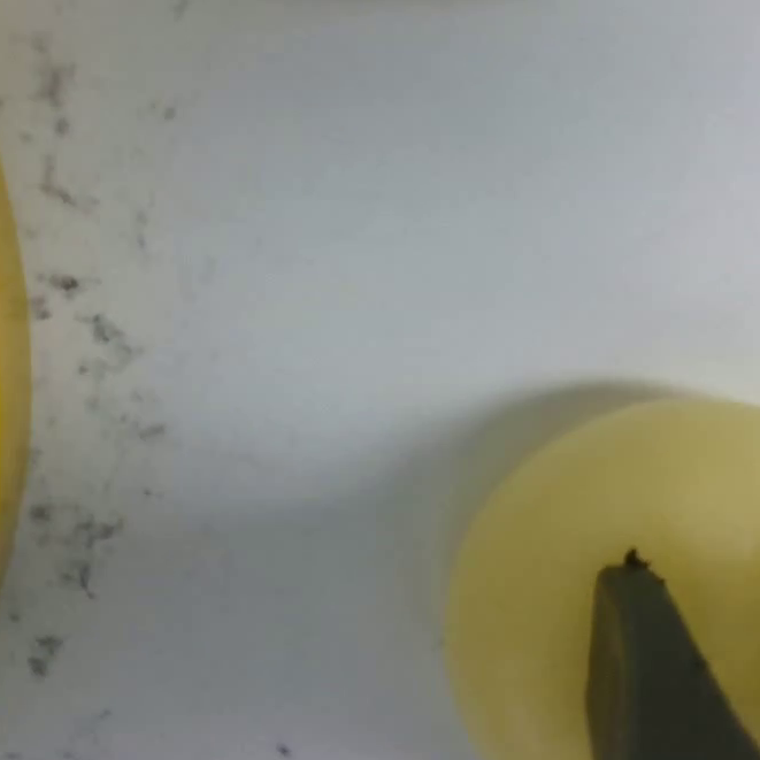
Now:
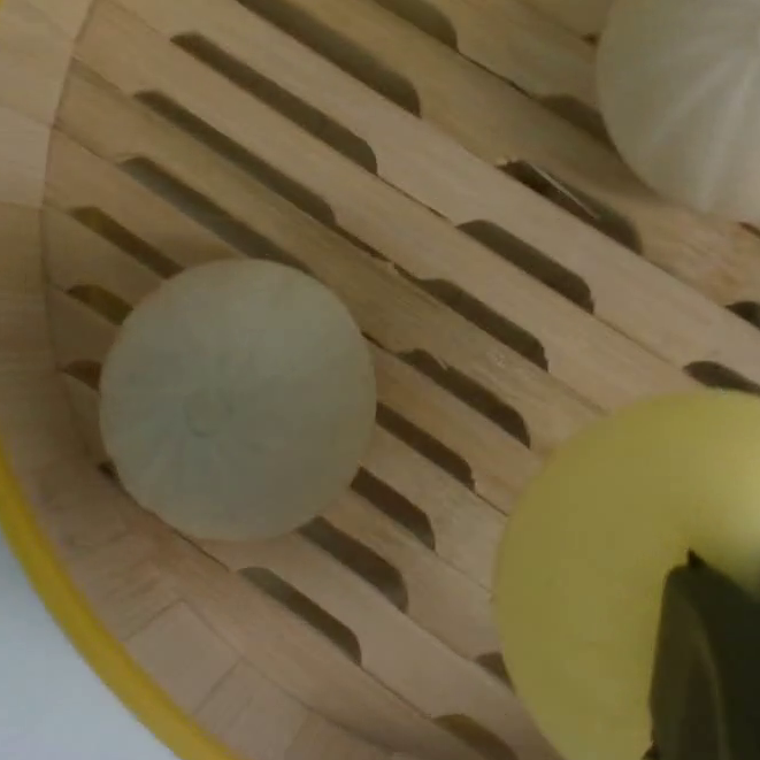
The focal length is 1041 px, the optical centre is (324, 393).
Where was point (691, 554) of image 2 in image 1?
on the gripper
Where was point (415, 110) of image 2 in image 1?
out of view
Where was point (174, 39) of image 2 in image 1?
out of view
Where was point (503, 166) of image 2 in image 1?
out of view
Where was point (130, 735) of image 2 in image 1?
out of view
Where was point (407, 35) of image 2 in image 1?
out of view
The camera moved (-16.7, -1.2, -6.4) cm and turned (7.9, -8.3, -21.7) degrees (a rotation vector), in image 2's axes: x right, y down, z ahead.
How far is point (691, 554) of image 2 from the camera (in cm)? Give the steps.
In image 1: it moves with the camera, so can't triangulate
Depth by eye ≈ 11.1 cm
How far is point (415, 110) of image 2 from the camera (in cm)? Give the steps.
In image 1: out of view, so can't triangulate
Depth by eye ≈ 21.1 cm
